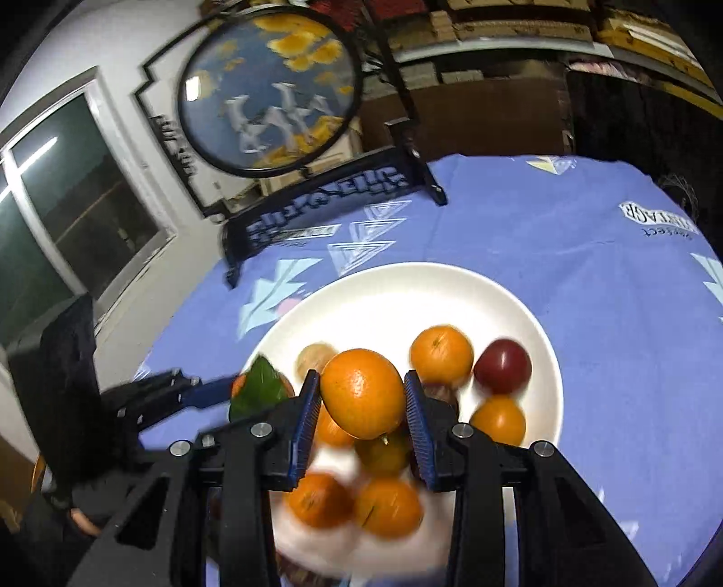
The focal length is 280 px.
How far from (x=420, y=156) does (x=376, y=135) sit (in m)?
0.82

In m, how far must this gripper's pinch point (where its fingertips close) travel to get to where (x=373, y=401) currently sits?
0.03

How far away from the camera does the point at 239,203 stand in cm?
134.6

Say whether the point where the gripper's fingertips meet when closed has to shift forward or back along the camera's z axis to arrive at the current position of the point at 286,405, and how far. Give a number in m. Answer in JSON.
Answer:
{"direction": "back", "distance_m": 0.036}

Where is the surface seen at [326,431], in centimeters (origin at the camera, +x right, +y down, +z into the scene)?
(-2.5, 8.3, 17.2)

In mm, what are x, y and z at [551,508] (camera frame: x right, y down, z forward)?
(46, 49, 42)

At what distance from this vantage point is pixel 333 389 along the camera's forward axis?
11.0 centimetres

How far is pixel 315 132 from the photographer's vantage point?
368mm

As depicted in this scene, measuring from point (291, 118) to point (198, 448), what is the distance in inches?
17.47

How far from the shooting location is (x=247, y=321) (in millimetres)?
355

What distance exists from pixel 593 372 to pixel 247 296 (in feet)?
1.44

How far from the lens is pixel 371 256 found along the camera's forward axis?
36.0 cm

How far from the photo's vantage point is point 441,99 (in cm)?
81.7

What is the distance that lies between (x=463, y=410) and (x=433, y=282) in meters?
0.12

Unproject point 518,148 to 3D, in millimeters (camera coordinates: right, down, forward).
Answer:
(597, -616, 821)

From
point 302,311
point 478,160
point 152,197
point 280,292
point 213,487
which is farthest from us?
point 152,197

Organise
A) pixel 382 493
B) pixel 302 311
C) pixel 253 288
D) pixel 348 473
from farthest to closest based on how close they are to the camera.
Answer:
1. pixel 253 288
2. pixel 302 311
3. pixel 348 473
4. pixel 382 493

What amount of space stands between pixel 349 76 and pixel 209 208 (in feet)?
1.06

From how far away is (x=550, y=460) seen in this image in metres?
0.06

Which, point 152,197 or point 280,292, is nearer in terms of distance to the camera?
point 280,292

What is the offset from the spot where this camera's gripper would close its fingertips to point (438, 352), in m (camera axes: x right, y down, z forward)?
(0.048, -0.007, 0.047)

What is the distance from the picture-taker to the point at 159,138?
30.6 cm

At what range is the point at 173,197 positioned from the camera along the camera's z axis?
3.405ft

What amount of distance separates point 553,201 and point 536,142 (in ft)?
2.51

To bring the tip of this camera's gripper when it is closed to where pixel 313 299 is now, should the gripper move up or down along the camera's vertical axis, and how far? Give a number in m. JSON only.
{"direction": "up", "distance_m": 0.045}

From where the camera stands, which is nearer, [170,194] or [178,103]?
[178,103]

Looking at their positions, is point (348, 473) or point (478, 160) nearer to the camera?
point (348, 473)
